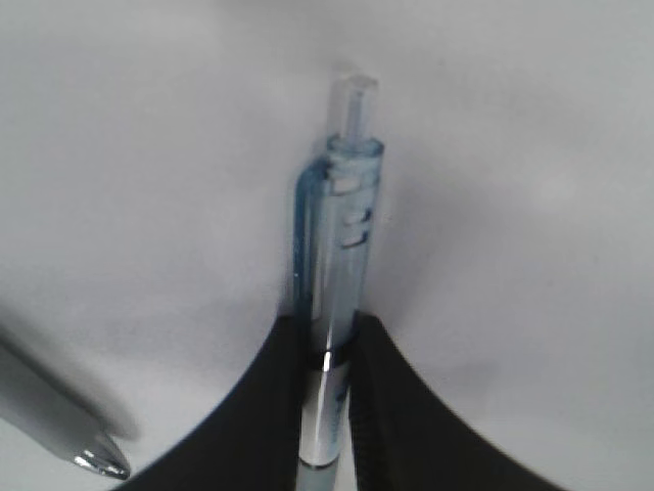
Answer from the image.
What's the range from the camera to pixel column 439, row 147?
about 10 cm
Judge whether pixel column 518, row 38 lies more than 14 cm away from the camera.
no
What is the distance between the camera and pixel column 315, row 303?
about 11 cm
Pixel column 265, row 241 — depth?
about 11 cm
distance from camera to pixel column 329, row 149?
about 9 cm
Work out which of pixel column 336, row 40 and pixel column 495, row 383 is closer to the camera.
pixel column 336, row 40
How far apart are pixel column 329, row 149 and pixel column 495, row 383 in real space, point to point?
about 8 cm
